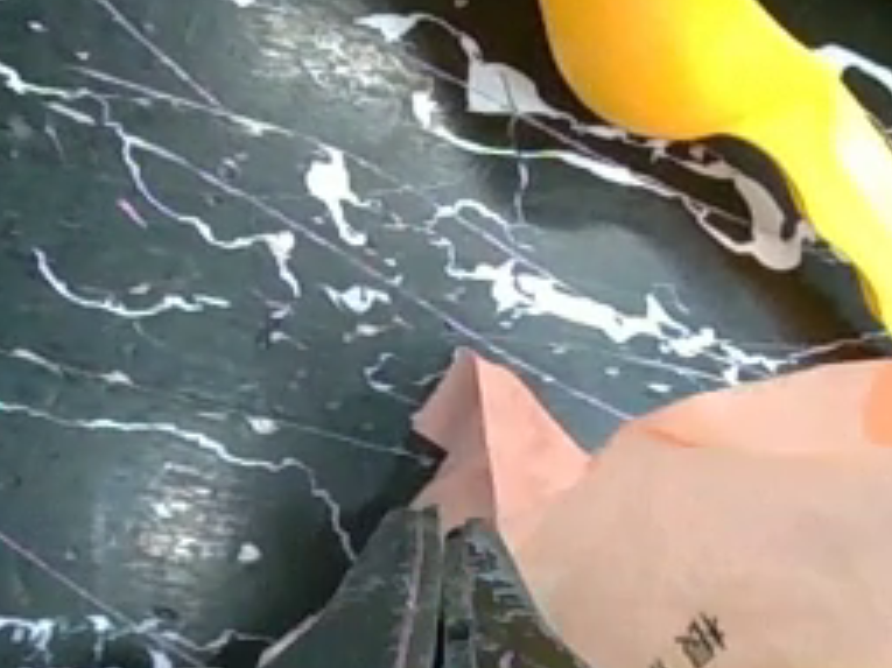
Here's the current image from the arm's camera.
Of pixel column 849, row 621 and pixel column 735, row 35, pixel column 849, row 621 is higher.
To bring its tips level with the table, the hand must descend 13.9 cm.
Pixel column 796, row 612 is 15.3 cm above the table.
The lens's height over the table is 28.2 cm.
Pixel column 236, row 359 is 0.0 cm above the table.
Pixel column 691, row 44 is 4.8 cm above the table.
